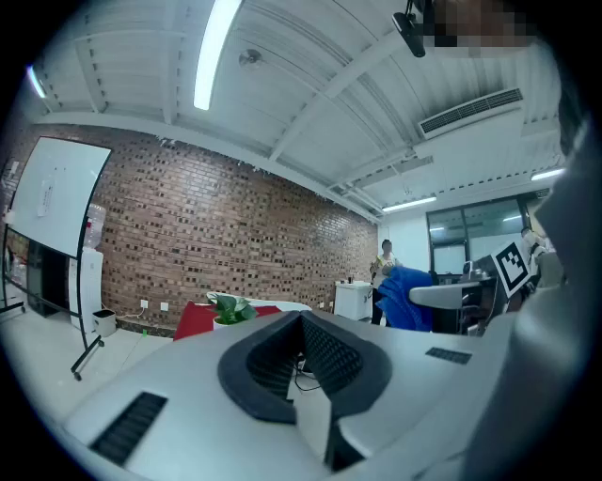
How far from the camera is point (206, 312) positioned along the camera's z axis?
0.78 m

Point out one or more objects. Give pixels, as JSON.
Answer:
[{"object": "plant", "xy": [230, 309]}]
